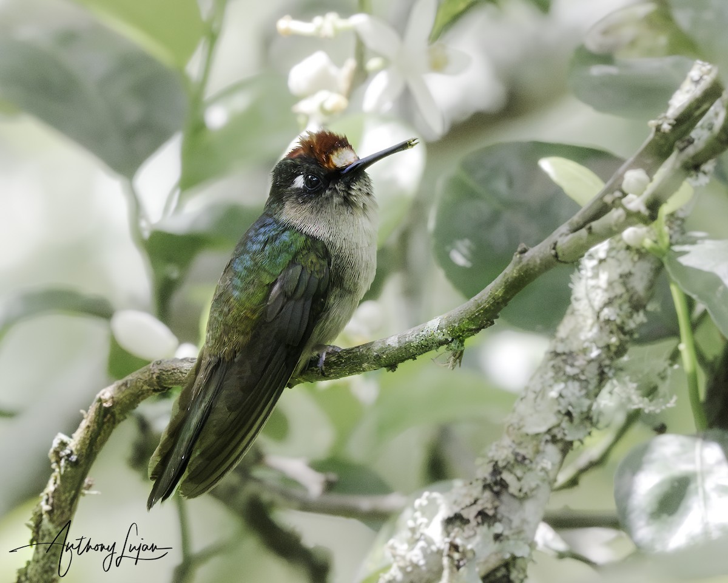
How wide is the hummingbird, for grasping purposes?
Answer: 3cm
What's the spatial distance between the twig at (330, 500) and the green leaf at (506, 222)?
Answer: 9cm
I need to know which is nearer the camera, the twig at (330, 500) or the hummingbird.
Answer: the hummingbird
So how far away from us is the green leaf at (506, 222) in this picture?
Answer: 26cm
